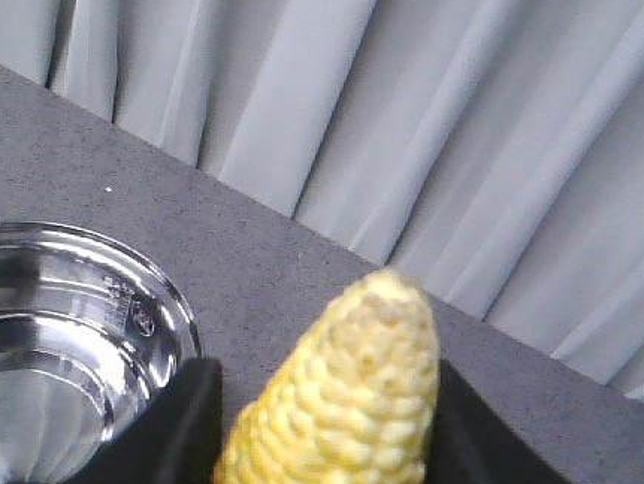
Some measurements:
I'd like the distance from the camera to the surface at <457, 417>.
Options: 0.045 m | 0.097 m | 0.021 m
Answer: 0.097 m
How far away from the viewer does the surface at <18, 79> sit?
Options: 0.603 m | 1.323 m | 0.893 m
Answer: 0.893 m
Is the surface at <372, 456> farther from the camera than the surface at <335, 205>, or is it the other way around?
Options: the surface at <335, 205> | the surface at <372, 456>
Answer: the surface at <335, 205>
At what distance from the camera does the surface at <368, 160> appear?
Options: 0.381 m | 1.205 m | 0.559 m | 0.821 m
Answer: 0.821 m
Could you estimate how far the surface at <47, 23> is from the camera?
Options: 0.850 m | 1.557 m
Answer: 0.850 m
